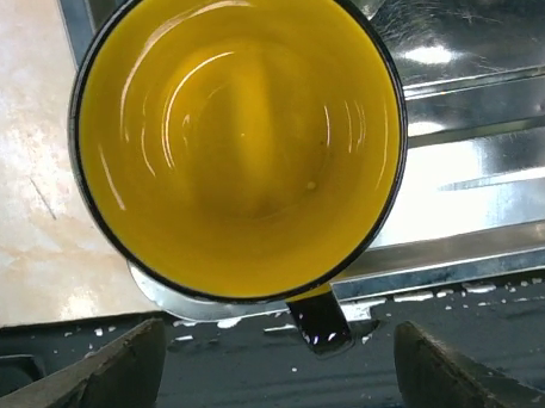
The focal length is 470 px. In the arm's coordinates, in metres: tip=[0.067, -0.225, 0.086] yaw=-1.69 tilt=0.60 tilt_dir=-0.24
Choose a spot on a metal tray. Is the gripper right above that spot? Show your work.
Metal tray: at (527, 75)
Going straight down, the gripper lands at: (267, 266)
Gap right in the image ~ 0.113 m
Gap up in the image ~ 0.083 m
Image right, in the arm's axes = (cos(yaw), sin(yaw)) = (cos(-1.69), sin(-1.69)) = (-0.119, -0.993)
Image up, in the arm's axes = (-sin(yaw), cos(yaw)) = (0.993, -0.119)
Move = gap right * image right + gap up * image up = 0.113 * (-0.119, -0.993) + 0.083 * (0.993, -0.119) = (0.069, -0.122) m
Goal = tip + move = (0.067, -0.225) + (0.069, -0.122) = (0.136, -0.347) m
Distance to move = sqrt(0.069**2 + (-0.122)**2) = 0.140 m
Lined up (within 0.02 m)? 0.140 >= 0.02, so no
